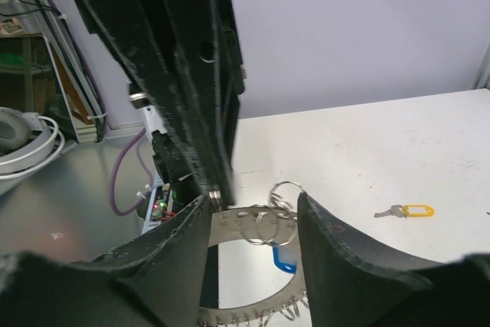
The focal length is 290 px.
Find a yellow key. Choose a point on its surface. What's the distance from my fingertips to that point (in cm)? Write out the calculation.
Where the fingertips would meet: pixel (254, 201), depth ≈ 14.9 cm
Yellow key: pixel (415, 210), depth ≈ 46.8 cm
Ahead = object depth - fingertip depth = 46.8 - 14.9 = 31.9 cm
Right of the fingertips ≈ 25.6 cm
Down from the fingertips ≈ 5.4 cm
Straight-line distance = √(ahead² + right² + down²) = √(31.9² + 25.6² + 5.4²) = 41.3 cm
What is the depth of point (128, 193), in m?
0.569
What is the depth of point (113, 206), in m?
0.529
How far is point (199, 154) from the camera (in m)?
0.154
